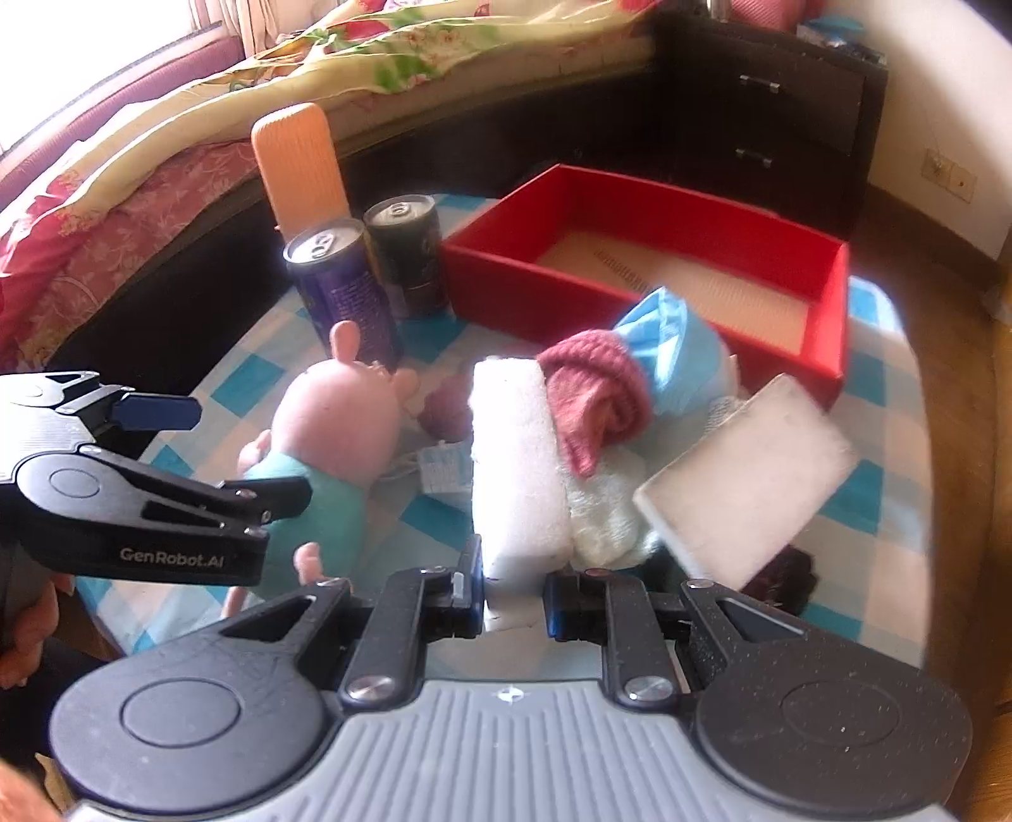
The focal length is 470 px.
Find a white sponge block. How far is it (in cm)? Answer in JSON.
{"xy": [519, 468], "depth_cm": 10.7}
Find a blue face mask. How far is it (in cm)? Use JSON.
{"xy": [674, 351], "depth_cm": 20.0}
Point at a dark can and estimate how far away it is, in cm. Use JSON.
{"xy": [408, 257], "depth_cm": 31.3}
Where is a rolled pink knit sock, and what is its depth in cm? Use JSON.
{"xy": [592, 392], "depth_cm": 18.6}
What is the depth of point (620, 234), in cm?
40.7
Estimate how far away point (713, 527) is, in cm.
17.0
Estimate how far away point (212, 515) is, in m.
0.121
